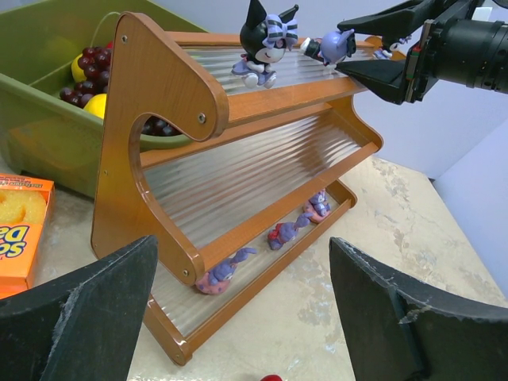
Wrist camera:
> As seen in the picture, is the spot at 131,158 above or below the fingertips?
above
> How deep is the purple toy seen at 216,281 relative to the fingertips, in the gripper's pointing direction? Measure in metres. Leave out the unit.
0.100
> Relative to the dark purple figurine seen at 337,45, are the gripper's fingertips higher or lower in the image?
lower
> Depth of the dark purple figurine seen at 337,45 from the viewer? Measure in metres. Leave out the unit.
0.328
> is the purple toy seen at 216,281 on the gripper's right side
no
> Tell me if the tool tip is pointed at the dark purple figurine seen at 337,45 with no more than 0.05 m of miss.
no
